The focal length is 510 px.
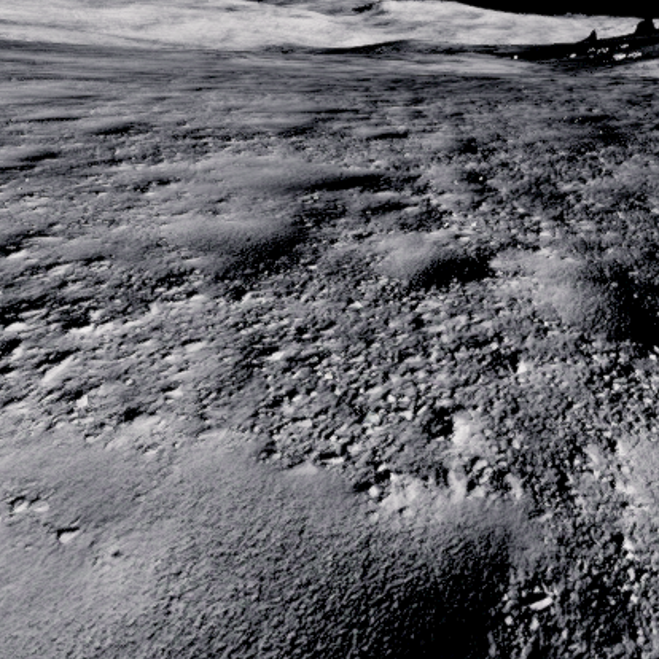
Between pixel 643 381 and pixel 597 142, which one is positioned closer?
pixel 643 381

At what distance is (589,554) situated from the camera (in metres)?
1.42

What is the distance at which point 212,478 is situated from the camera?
5.37 ft

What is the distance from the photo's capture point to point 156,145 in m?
5.58

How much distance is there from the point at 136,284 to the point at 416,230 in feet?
6.39

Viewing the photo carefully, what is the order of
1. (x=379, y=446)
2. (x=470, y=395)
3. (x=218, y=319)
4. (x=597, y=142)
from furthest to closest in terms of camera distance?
(x=597, y=142)
(x=218, y=319)
(x=470, y=395)
(x=379, y=446)

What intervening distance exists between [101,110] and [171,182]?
12.3ft

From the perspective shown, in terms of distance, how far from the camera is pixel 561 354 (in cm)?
234

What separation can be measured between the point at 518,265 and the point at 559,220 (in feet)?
3.66

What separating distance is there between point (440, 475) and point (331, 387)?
589 mm

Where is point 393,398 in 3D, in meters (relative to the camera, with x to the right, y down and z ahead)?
(0.26, 0.28, 2.01)

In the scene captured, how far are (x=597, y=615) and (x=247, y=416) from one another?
1260 millimetres

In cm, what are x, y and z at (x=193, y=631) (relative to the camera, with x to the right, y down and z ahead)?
(-33, 73, 122)

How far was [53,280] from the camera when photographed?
9.13 feet

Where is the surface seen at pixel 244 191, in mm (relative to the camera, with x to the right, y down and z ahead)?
(-692, -1124, 4290)

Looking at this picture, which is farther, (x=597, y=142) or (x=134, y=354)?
(x=597, y=142)

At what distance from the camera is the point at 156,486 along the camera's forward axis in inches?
63.2

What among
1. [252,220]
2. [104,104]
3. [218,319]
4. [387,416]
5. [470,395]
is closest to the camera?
[387,416]

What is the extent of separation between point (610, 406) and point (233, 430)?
1.50m

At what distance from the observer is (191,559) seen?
4.55 ft

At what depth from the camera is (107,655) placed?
1.17m

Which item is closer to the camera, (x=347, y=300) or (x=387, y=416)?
(x=387, y=416)

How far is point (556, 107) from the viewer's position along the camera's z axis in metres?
9.18
